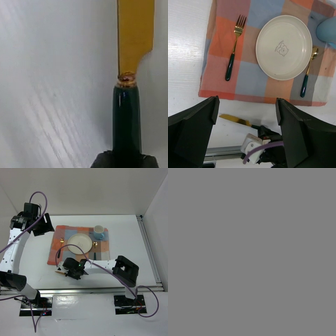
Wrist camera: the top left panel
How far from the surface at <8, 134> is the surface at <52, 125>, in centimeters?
2.1 centimeters

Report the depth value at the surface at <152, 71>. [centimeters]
Maybe 14.0 centimeters.

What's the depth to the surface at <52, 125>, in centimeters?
Estimated at 15.4 centimeters.

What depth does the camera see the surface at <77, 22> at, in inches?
Around 5.4 inches.

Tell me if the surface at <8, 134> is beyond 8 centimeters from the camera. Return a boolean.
True

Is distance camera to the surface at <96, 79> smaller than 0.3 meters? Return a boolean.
True

